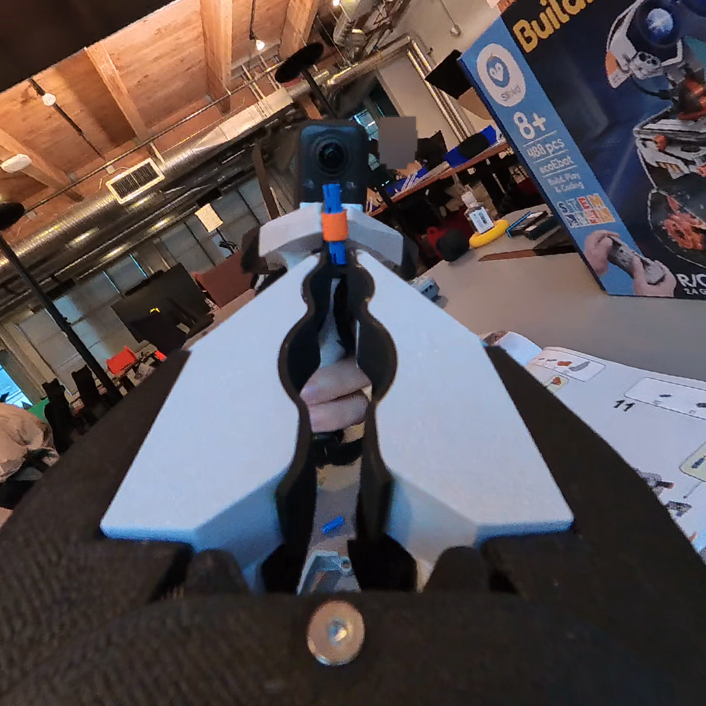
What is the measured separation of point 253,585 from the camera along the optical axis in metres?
0.081

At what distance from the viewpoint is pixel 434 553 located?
0.074m

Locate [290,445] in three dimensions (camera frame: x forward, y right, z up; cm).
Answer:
(7.8, -1.0, -1.4)

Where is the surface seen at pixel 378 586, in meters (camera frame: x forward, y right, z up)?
(0.256, 0.012, -0.113)

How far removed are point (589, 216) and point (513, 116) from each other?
0.092 m

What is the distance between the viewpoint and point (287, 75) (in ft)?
10.494

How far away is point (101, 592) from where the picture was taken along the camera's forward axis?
61 millimetres

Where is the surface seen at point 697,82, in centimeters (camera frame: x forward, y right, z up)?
(21.7, 16.3, 12.9)

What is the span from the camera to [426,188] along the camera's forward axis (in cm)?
347.4

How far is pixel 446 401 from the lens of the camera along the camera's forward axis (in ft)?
0.280

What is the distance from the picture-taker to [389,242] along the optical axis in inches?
7.47

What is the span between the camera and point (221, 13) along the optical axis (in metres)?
4.248

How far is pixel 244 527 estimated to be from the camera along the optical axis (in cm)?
7.1
